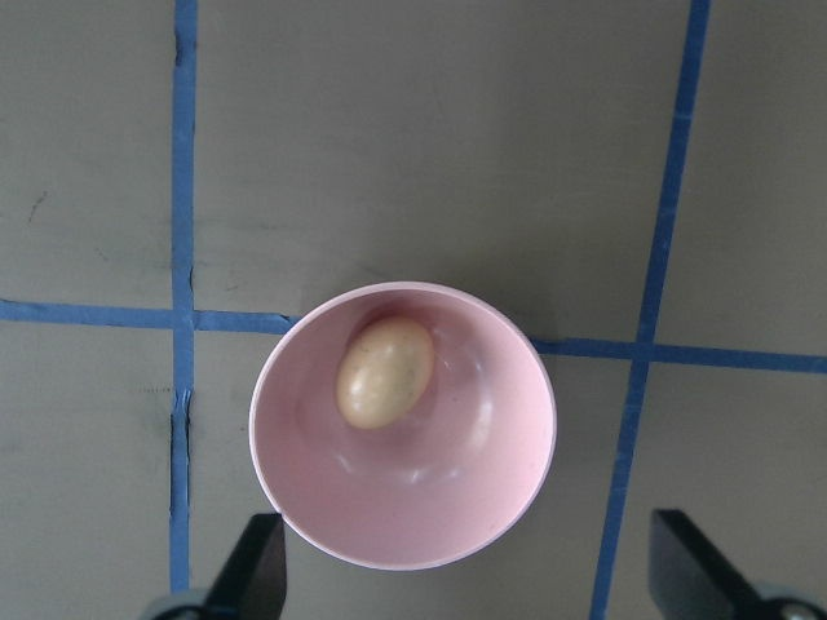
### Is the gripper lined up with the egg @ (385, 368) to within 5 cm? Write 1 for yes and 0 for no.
1

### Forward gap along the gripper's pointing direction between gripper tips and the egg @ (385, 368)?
About 121 mm, forward only.

